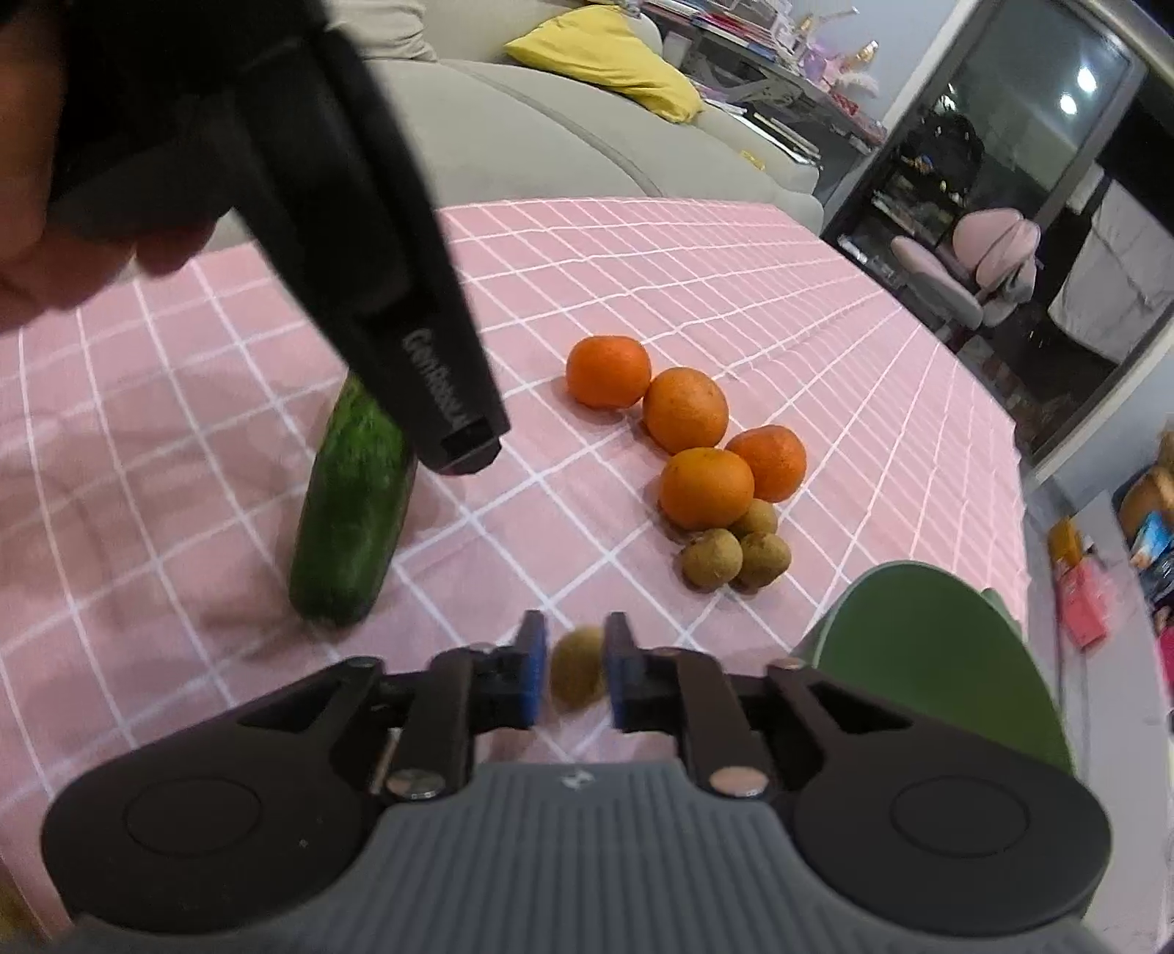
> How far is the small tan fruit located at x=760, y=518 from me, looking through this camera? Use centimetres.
25.4 cm
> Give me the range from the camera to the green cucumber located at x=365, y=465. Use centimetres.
16.5 cm
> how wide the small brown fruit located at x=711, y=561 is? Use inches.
1.1 in
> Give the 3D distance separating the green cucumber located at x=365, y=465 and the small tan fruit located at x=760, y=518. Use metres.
0.179 m
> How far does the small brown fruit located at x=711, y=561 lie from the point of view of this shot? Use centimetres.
22.8 cm
